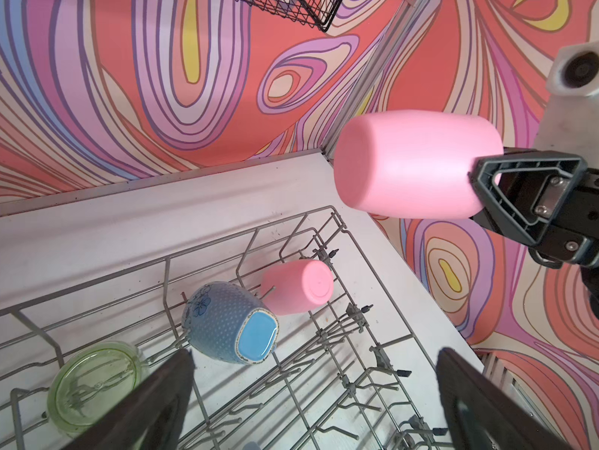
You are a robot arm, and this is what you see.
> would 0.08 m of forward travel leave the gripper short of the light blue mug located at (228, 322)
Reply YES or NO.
YES
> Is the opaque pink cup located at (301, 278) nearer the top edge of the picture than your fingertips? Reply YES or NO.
YES
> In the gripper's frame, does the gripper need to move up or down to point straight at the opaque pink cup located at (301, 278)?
down
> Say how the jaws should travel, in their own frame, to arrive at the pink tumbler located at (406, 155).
right: 6 cm, up: 5 cm and forward: 9 cm
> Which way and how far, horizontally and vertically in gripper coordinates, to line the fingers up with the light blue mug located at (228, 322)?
left: 9 cm and down: 11 cm
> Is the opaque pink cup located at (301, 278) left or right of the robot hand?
left
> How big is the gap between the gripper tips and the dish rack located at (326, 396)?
39 cm
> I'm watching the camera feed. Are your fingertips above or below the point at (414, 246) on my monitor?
below
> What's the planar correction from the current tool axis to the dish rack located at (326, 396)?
right: 2 cm and down: 34 cm
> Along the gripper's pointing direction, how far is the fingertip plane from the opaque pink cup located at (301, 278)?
21 cm
